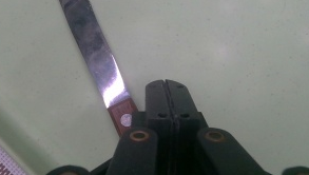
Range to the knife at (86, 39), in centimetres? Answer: about 12.0 cm
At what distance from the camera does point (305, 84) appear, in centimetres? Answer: about 12.4 cm
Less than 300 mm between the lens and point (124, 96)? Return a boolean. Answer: true
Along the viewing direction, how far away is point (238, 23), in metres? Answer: about 0.128 m
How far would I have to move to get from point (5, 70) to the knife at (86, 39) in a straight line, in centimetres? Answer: about 4.5 cm
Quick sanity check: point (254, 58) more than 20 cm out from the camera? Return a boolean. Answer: false
